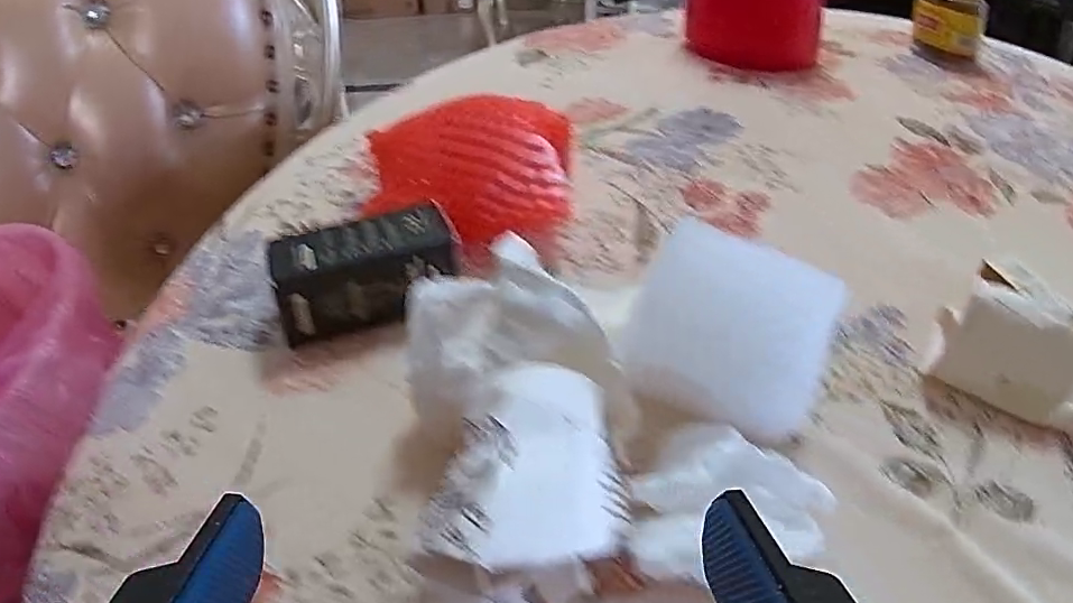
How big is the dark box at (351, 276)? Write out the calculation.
Physical span ≈ 8.1 cm
Opposite edges: (275, 295), (455, 252)
Apparent span = √((455 − 275)² + (295 − 252)²) = 185 px
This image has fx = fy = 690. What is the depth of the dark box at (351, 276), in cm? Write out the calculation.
Depth = focal length × physical span / apparent span = 690 × 8.1 / 185 = 30.2 cm
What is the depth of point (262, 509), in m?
0.242
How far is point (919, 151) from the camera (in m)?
0.442
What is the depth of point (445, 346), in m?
0.234
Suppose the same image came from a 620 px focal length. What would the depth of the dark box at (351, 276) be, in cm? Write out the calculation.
Depth = focal length × physical span / apparent span = 620 × 8.1 / 185 = 27.1 cm
